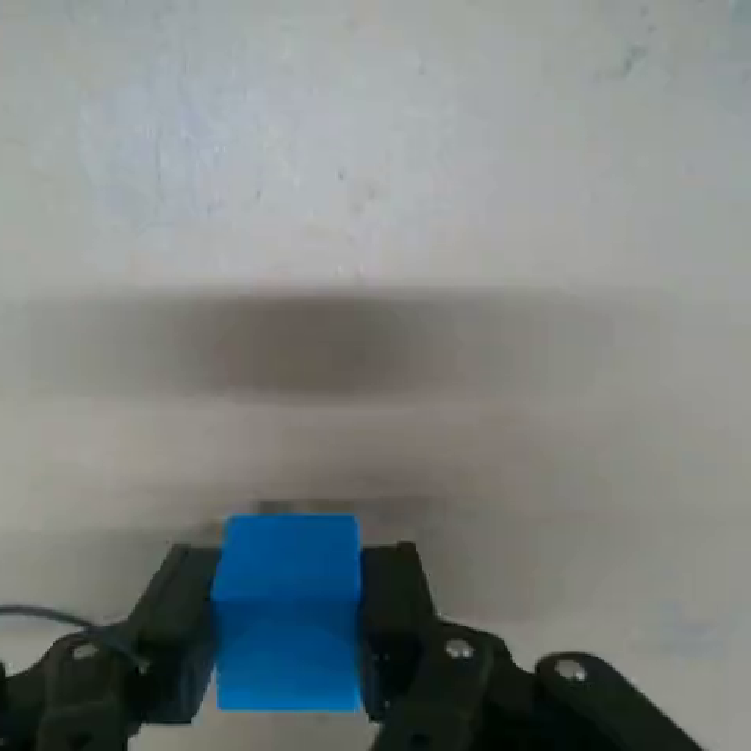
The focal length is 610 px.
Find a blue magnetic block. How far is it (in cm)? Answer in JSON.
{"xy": [285, 612], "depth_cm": 12.4}
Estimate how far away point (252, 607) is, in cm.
12.3
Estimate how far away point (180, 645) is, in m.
0.107
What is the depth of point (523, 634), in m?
0.197
